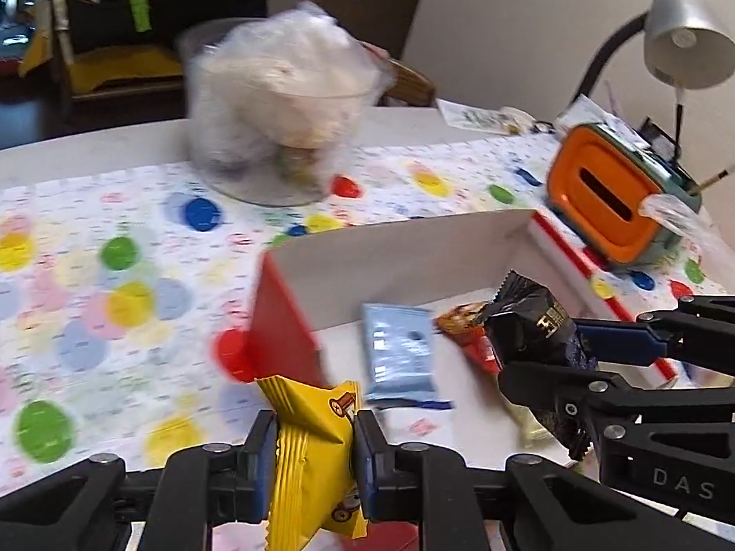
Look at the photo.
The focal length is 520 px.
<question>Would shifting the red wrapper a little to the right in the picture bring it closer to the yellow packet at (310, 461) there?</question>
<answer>No</answer>
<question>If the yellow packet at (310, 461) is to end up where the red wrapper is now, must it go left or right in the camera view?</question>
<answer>Right</answer>
